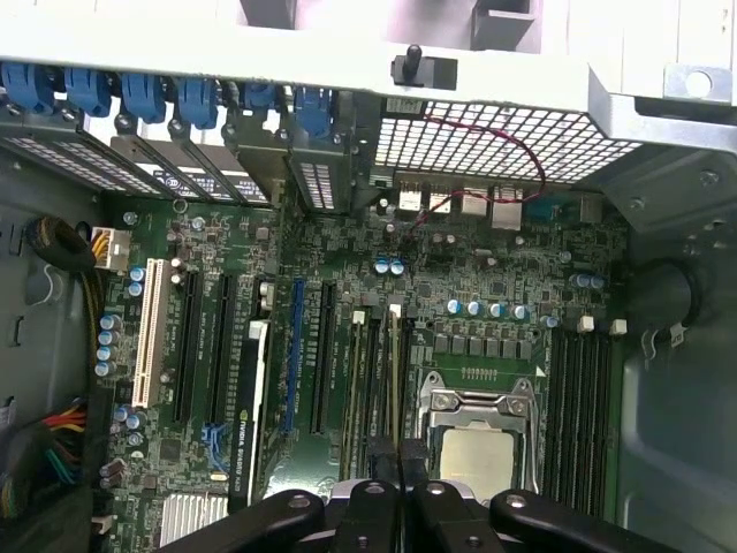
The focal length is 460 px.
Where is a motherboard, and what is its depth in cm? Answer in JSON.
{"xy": [280, 339], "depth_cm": 22.4}
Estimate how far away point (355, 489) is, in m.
0.12
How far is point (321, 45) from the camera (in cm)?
13.4
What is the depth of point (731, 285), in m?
0.21
